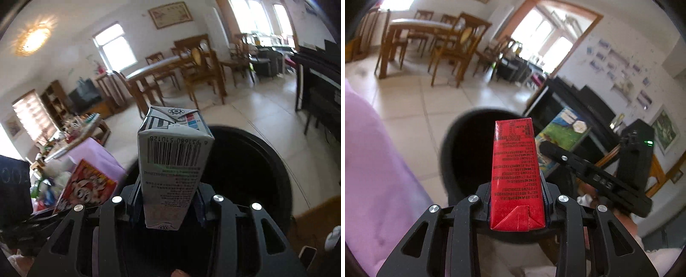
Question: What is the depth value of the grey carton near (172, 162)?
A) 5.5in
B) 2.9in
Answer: B) 2.9in

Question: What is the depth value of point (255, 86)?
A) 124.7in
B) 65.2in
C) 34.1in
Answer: B) 65.2in

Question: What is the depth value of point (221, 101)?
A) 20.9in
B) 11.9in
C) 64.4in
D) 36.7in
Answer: C) 64.4in

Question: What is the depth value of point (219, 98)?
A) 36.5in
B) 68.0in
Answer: B) 68.0in

